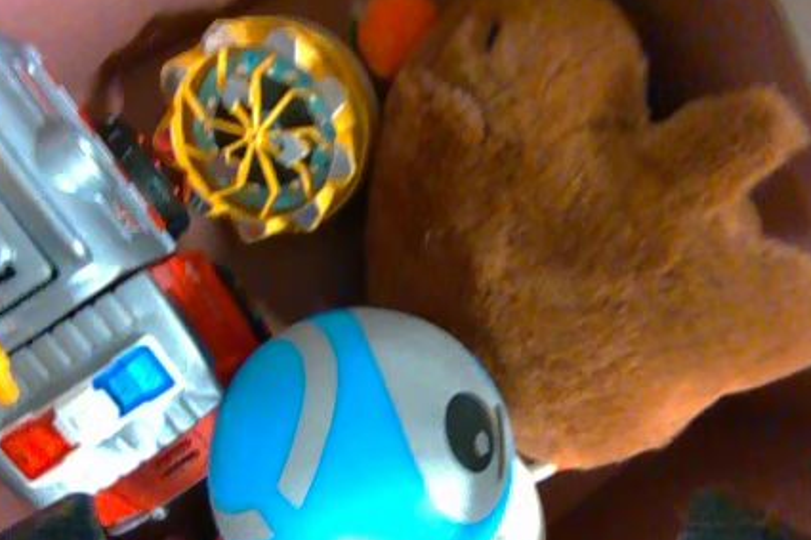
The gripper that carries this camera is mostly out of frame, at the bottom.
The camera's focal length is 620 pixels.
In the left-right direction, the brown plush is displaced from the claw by 4 cm right.
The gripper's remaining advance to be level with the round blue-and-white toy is 1 cm.
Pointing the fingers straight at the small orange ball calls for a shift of 0 cm right and 7 cm up.
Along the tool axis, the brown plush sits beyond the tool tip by 5 cm.
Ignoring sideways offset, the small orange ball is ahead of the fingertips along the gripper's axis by 11 cm.
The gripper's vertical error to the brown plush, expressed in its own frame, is 3 cm up.
